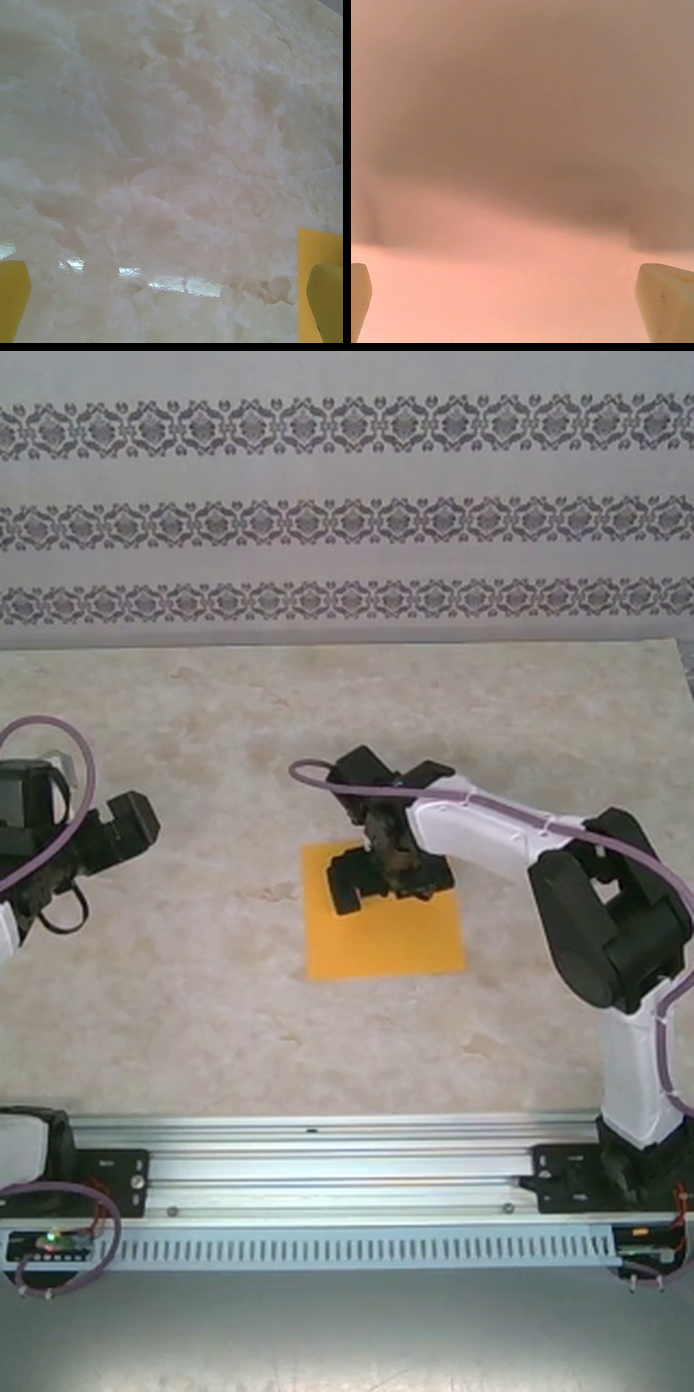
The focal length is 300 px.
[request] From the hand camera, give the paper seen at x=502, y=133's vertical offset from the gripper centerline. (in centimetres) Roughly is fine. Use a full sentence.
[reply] To line the gripper up with the paper seen at x=502, y=133 in its own frame, it must move 4 cm up.
